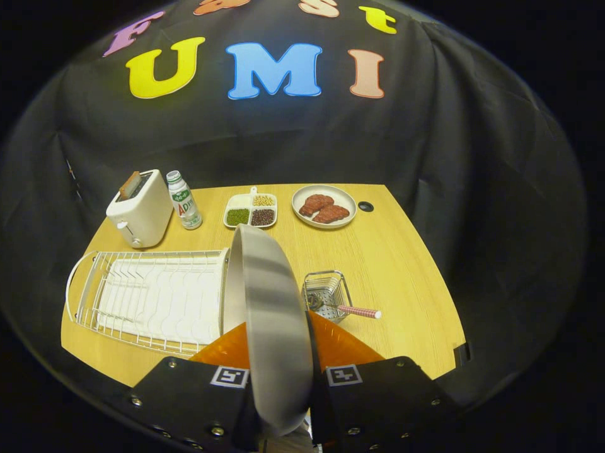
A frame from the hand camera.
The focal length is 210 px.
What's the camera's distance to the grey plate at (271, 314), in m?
Its depth is about 0.08 m.

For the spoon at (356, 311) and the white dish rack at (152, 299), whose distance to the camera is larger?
The white dish rack is more distant.

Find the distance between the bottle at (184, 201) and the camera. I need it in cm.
Around 47 cm.

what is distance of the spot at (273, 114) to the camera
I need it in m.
Close to 0.65 m.

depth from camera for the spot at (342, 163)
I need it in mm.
I'd estimate 883 mm.

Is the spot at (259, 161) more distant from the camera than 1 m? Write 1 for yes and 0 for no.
0

